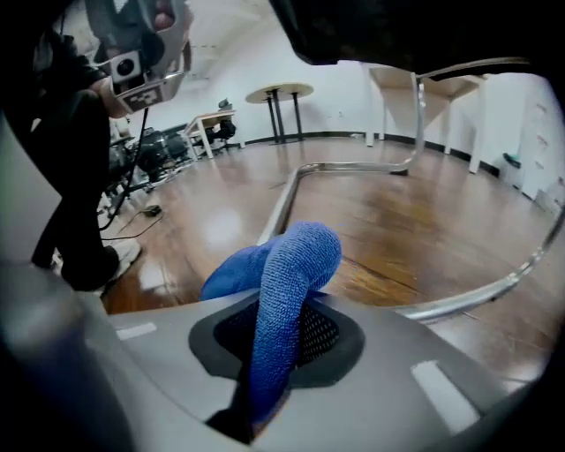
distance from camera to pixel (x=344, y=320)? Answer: 5.6cm.
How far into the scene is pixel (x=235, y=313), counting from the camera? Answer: 6.3cm.
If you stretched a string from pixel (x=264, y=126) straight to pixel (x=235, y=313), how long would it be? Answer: 326.3cm.
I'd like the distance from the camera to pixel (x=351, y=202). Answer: 28.3cm.
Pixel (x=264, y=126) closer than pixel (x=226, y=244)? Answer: No.
